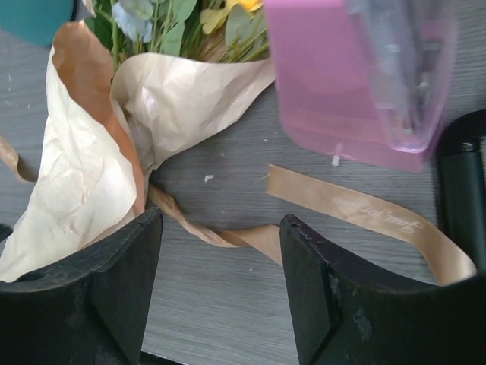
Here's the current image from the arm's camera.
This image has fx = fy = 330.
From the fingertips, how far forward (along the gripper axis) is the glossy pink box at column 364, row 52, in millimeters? 18 millimeters
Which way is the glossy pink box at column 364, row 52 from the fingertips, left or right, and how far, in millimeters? right: 48 millimeters
